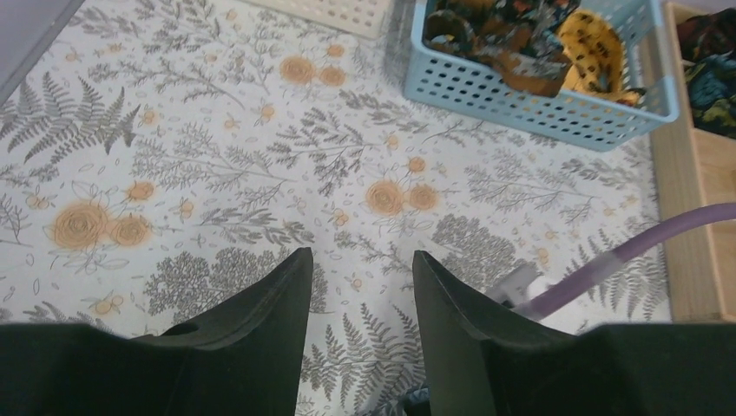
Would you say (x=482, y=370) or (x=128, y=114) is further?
(x=128, y=114)

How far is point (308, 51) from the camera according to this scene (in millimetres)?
438

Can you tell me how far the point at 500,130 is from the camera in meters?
0.447

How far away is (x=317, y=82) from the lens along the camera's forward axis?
424 millimetres

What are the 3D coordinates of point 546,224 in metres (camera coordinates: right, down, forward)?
(0.195, 0.014, 0.411)

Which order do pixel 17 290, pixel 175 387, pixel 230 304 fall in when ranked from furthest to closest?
1. pixel 17 290
2. pixel 230 304
3. pixel 175 387

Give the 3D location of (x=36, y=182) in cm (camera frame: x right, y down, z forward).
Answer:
(-30.0, -2.7, 33.2)

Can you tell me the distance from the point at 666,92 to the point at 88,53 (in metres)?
0.619

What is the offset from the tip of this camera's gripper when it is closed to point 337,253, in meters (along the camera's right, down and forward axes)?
(-0.029, 0.021, 0.208)

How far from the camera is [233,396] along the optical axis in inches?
2.47

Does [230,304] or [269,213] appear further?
[269,213]

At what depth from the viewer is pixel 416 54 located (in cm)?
37.0

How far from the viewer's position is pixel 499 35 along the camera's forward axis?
42.1 cm

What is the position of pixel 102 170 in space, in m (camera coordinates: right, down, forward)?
(-0.250, -0.039, 0.346)

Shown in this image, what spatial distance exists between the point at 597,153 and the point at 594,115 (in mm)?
82

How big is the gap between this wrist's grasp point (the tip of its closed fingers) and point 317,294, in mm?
205

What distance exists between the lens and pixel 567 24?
1.638ft

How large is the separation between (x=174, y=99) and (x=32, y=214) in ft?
0.536

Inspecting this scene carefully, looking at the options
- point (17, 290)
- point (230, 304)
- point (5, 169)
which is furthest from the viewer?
point (5, 169)

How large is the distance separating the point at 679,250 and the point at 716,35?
0.317 metres

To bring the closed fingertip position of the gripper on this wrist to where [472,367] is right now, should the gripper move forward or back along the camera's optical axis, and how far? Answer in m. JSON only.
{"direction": "back", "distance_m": 0.080}

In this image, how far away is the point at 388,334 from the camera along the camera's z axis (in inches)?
13.36

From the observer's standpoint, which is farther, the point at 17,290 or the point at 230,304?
the point at 17,290

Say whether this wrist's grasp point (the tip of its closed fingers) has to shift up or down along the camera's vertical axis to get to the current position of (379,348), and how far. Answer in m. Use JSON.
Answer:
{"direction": "down", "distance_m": 0.104}

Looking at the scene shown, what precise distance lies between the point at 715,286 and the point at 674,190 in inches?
4.78

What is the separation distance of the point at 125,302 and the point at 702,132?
637 mm

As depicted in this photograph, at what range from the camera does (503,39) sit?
1.345ft
